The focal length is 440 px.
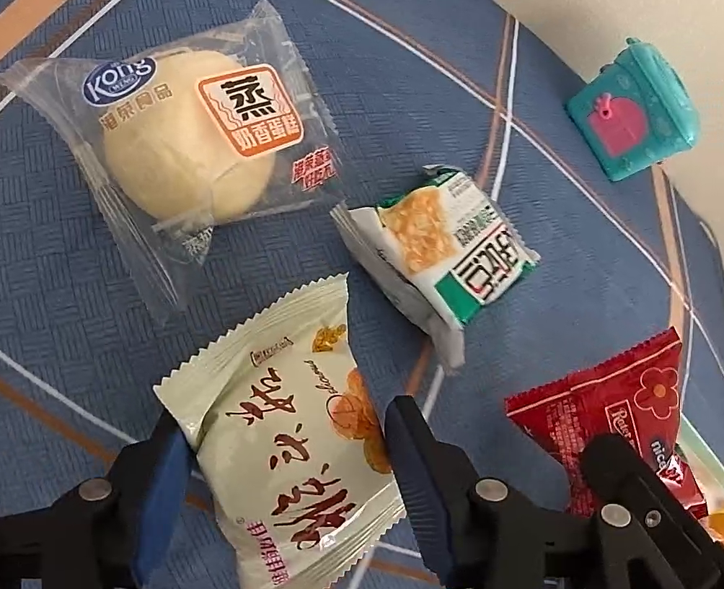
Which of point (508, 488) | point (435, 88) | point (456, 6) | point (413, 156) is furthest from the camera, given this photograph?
point (456, 6)

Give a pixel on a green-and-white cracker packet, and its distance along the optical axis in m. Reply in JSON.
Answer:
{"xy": [440, 252], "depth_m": 0.149}

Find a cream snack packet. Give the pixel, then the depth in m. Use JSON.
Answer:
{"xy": [290, 468], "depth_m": 0.101}

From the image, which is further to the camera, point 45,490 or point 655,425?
point 655,425

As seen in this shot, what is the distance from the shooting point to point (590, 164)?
10.84 inches

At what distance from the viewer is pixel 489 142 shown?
0.712ft

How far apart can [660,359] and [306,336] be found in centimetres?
12.6

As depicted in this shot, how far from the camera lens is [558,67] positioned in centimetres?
30.8

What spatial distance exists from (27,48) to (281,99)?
0.12 m

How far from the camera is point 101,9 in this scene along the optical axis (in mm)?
138

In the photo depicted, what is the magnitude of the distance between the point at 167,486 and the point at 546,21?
0.40m

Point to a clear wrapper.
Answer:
[192, 151]

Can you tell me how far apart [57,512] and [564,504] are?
0.21 meters

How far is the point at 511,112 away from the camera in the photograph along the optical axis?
23.8 cm

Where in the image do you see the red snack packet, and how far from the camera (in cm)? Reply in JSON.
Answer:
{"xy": [614, 418], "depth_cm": 13.3}

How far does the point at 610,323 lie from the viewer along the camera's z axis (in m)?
0.23

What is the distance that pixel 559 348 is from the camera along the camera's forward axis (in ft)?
0.67

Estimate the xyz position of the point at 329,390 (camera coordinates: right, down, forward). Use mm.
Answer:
(-8, 24, 110)

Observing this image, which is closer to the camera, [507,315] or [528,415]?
[528,415]

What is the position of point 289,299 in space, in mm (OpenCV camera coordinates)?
(-19, 1, 114)

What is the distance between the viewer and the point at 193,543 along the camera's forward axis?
111mm
